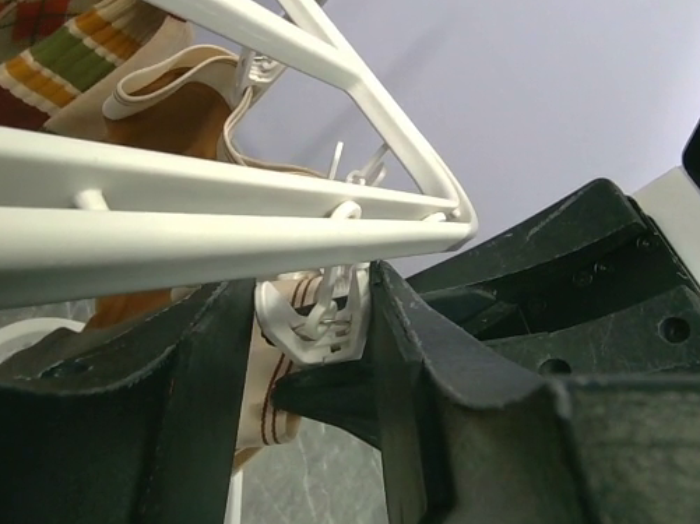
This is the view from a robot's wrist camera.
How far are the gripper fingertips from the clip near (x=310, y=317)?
1.5 centimeters.
